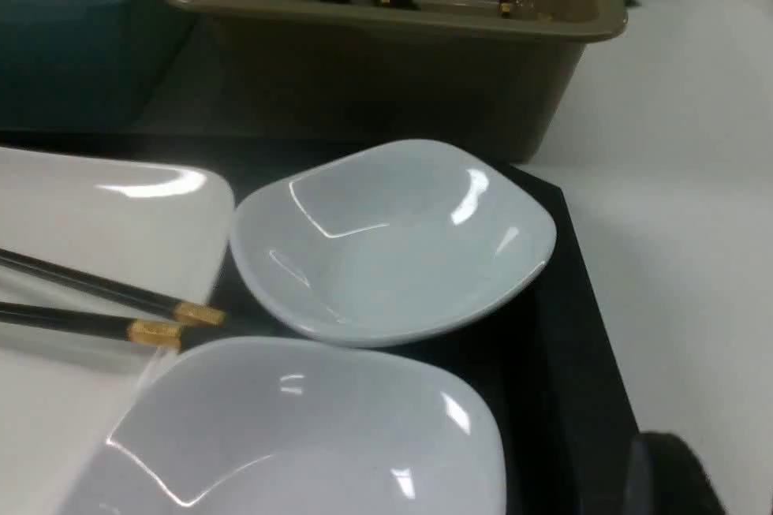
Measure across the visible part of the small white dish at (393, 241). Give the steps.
True span ~ 12.5 cm
Edges: (254, 294), (530, 197)
Span in the image = sqrt((530 - 254)**2 + (294 - 197)**2) = 293 px
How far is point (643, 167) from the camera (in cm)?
42.7
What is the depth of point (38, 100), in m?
0.375
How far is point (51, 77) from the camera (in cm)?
36.5
